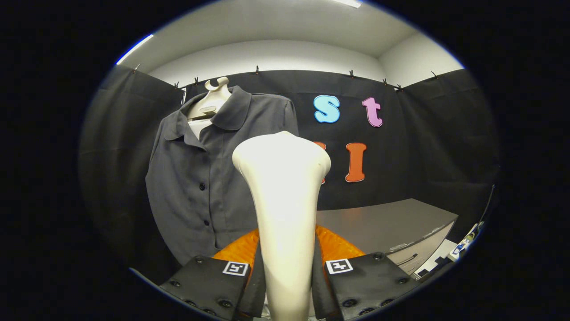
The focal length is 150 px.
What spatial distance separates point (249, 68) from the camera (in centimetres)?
121.0

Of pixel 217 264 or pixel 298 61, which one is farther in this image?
pixel 298 61

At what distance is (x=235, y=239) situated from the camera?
0.28m

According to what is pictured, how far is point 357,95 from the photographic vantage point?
3.157 ft

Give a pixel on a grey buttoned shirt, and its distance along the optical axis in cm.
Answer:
[200,187], 28.1 cm

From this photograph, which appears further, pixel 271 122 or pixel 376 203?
pixel 376 203

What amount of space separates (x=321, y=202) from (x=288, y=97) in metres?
0.89

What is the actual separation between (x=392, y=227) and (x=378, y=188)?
2.468 feet

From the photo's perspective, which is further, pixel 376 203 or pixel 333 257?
pixel 376 203

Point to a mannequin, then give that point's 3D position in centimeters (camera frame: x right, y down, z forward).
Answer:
(213, 103), at (-20.1, -19.1, 31.2)

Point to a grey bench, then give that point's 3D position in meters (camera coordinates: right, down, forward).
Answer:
[383,223], at (0.303, 0.210, 0.367)

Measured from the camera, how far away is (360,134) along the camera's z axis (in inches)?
37.94

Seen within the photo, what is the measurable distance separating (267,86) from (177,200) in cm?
105.4

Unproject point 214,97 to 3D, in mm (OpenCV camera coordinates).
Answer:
(-203, -216, 318)

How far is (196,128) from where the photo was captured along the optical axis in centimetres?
29.5

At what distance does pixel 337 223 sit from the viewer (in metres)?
0.40

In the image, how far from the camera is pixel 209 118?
0.31 m

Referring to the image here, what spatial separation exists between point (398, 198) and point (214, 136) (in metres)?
1.40

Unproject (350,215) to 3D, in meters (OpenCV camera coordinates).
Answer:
(0.210, 0.194, 0.447)

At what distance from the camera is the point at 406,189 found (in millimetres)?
998
